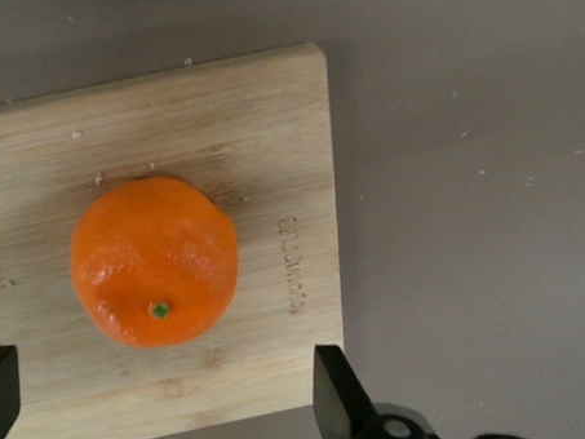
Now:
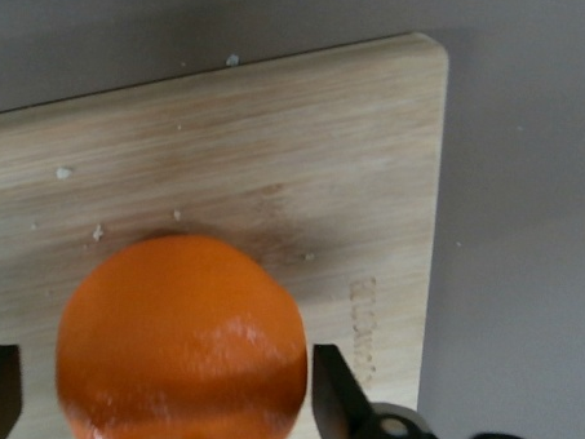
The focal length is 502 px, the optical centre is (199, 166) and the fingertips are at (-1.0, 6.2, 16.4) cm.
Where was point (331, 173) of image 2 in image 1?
[255, 136]
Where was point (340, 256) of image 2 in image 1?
[268, 199]
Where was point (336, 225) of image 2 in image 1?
[263, 175]
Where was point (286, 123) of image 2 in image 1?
[221, 101]
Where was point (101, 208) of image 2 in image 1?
[101, 161]
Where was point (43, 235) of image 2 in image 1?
[61, 181]
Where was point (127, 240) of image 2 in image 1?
[118, 185]
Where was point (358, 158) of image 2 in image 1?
[273, 125]
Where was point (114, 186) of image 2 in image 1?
[109, 145]
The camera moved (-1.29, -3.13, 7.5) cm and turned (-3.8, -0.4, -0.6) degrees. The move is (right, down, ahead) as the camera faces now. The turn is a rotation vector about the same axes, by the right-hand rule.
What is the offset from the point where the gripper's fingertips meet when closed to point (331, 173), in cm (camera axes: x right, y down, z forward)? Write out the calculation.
Same point in image 1: (255, 136)
Lens distortion: small
With the camera's turn undone = (255, 136) rotated by (3.8, 0.4, 0.6) degrees = (259, 103)
Shift in x = 259 - 331 = -72 px
Pixels from centre = 259 - 199 = 60 px
Depth = (focal length × move right - pixels from centre × move ahead) / shift = (502 × (-1.29) - 60 × 7.5) / (-72) = (-647.58 - 450) / (-72) = -1097.58 / (-72) = 15.2 cm
Right of the camera = (x - centre x) × depth / focal length = (331 - 199) × 15.2 / 502 = 4.0 cm
Down from the camera = (y - centre y) × depth / focal length = (173 - 166) × 15.2 / 502 = 0.2 cm
From the fingertips = (right, down, depth) - fingertips = (4.0, 0.2, 15.2) - (-1.0, 6.2, 16.4) = (5.0, -6.0, -1.2) cm
If I closed now, would that point be between the fingertips? no
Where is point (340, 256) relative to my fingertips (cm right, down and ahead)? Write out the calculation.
Same point in image 1: (268, 199)
Lens distortion: small
With the camera's turn undone = (268, 199) rotated by (3.8, 0.4, 0.6) degrees = (271, 166)
Shift in y = 166 - 256 = -90 px
Pixels from centre = 166 - 166 = 0 px
Depth = (focal length × move down - pixels from centre × move ahead) / shift = (502 × (-3.13) - 0 × 7.5) / (-90) = (-1571.26 - 0) / (-90) = -1571.26 / (-90) = 17.5 cm
Right of the camera = (x - centre x) × depth / focal length = (340 - 199) × 17.5 / 502 = 4.9 cm
Down from the camera = (y - centre y) × depth / focal length = (256 - 166) × 17.5 / 502 = 3.1 cm
From the fingertips = (right, down, depth) - fingertips = (4.9, 3.1, 17.5) - (-1.0, 6.2, 16.4) = (5.9, -3.1, 1.1) cm
If I closed now, would that point be between the fingertips? no
